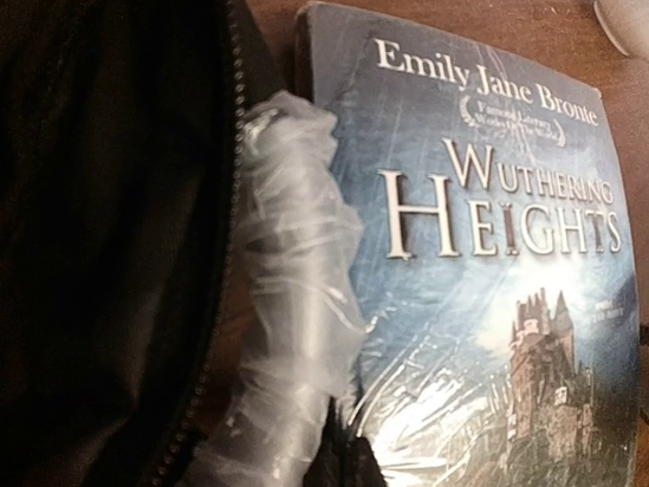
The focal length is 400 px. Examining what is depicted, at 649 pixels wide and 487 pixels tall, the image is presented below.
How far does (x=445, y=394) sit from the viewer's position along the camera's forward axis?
0.321 feet

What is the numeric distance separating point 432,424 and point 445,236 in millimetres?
51

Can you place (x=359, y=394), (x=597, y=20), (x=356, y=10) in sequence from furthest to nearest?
1. (x=597, y=20)
2. (x=356, y=10)
3. (x=359, y=394)

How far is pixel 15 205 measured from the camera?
8.3 cm

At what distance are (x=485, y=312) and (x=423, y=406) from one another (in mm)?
33

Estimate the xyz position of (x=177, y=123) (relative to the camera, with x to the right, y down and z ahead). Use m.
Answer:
(-0.036, -0.029, 0.090)

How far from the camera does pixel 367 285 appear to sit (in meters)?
0.095

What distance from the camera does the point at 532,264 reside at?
0.117 m

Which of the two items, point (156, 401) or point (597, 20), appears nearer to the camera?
point (156, 401)

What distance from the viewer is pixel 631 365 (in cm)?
13.1

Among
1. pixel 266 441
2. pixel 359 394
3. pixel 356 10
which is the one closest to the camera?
pixel 266 441

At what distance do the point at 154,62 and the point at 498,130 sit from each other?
108mm

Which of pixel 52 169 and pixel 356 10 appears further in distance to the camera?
pixel 356 10

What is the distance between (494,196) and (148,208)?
0.099m

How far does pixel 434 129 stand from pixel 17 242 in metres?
0.120

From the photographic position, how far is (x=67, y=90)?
0.293 feet

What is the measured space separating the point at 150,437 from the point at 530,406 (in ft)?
0.357

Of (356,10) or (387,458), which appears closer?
(387,458)

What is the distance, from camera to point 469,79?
122 millimetres

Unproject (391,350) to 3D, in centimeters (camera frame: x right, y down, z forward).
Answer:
(1.6, 2.6, 9.5)

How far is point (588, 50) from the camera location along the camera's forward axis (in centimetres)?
20.4

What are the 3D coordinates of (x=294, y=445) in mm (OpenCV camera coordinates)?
(-6, 38, 69)

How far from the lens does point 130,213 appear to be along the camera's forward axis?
8.8 centimetres
